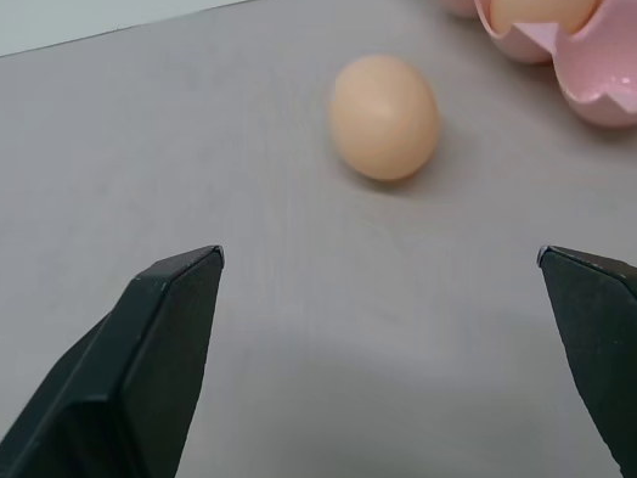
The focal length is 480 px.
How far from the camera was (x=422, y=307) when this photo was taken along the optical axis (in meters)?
0.149

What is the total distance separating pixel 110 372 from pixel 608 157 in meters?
0.182

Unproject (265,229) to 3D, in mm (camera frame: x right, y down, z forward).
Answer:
(-19, -4, 175)

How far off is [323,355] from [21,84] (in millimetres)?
218

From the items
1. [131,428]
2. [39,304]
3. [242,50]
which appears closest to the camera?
[131,428]

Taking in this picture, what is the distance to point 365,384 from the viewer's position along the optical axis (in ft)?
0.442

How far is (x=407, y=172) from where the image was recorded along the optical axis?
173 mm

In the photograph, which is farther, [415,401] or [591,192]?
[591,192]

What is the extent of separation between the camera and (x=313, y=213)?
177mm

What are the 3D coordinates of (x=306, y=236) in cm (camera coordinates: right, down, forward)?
(-0.4, -0.1, 17.1)

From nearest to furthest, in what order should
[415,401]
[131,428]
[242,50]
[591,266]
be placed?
[131,428], [591,266], [415,401], [242,50]

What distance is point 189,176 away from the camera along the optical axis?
0.194 m

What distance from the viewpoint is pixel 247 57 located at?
0.785 ft

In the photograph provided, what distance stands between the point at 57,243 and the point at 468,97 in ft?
0.571

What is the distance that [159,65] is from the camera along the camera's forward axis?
0.244 m

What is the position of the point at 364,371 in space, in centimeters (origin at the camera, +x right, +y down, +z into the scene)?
(1.3, 3.8, 13.8)

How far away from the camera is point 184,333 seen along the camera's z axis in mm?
78

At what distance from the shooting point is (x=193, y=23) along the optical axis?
0.264 metres

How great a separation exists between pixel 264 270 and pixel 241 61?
12.5 cm

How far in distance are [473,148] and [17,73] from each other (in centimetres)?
23.4

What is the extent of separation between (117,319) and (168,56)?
8.38 inches

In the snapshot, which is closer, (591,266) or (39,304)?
(591,266)

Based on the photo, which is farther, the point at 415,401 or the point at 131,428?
the point at 415,401
